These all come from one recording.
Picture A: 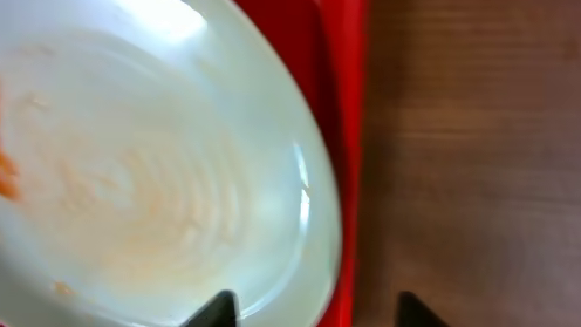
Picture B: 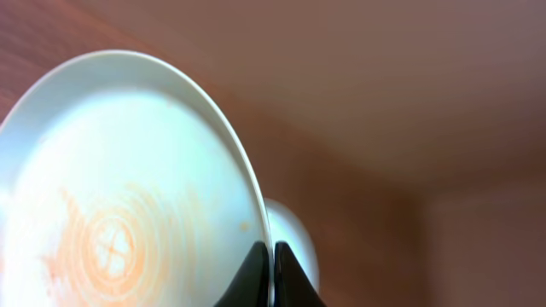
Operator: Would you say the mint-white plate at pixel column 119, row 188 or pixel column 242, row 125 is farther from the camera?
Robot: pixel column 242, row 125
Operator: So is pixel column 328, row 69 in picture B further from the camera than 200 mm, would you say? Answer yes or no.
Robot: yes
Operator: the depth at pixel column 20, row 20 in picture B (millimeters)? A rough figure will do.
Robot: approx. 282 mm
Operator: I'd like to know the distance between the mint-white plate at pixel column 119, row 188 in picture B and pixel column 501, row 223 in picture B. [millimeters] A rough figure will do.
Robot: approx. 753 mm
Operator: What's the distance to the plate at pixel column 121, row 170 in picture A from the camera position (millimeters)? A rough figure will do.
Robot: approx. 148 mm
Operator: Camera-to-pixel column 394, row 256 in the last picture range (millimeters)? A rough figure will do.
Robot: approx. 616 mm
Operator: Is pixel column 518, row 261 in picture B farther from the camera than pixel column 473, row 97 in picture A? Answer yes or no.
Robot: yes
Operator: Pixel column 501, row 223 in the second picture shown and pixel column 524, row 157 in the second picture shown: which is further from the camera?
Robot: pixel column 501, row 223 in the second picture shown
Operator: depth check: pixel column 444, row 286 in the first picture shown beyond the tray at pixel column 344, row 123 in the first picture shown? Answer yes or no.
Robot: yes
